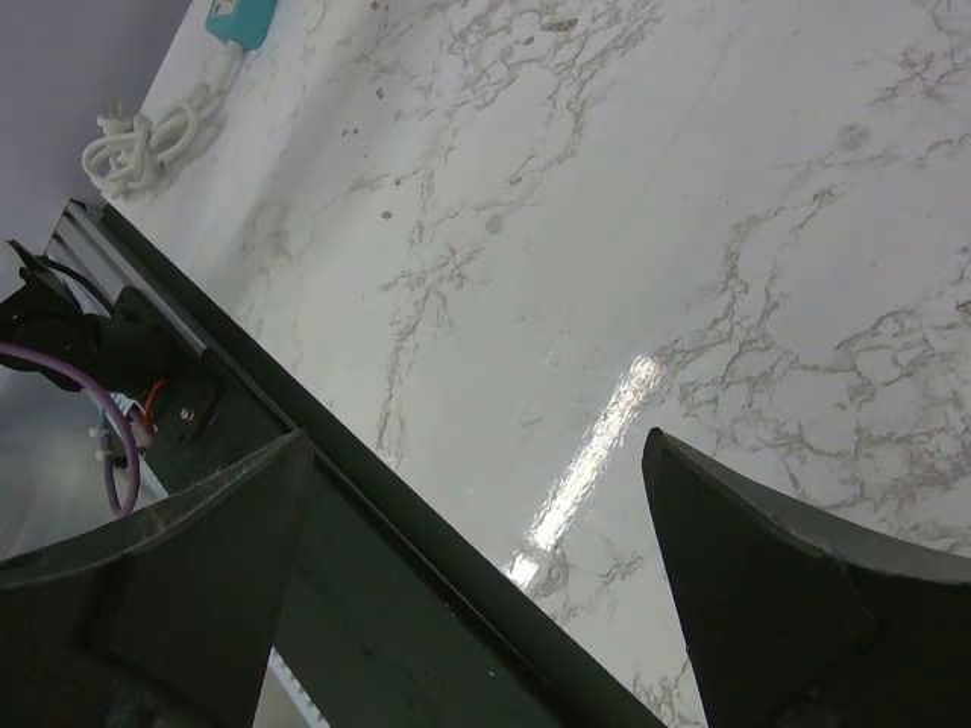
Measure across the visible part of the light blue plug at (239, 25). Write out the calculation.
Actual size ≈ 5.6 cm
Endpoints: (207, 25), (269, 25)
Size in the image = 269 - 207 = 62 px
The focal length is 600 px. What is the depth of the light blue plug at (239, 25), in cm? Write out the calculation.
Depth = focal length × actual size / size in the image = 600 × 5.6 / 62 = 54.2 cm
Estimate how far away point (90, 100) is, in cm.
65.8
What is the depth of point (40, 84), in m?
0.621
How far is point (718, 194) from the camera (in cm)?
30.5
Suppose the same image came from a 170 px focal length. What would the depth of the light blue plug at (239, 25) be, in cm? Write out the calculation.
Depth = focal length × actual size / size in the image = 170 × 5.6 / 62 = 15.4 cm
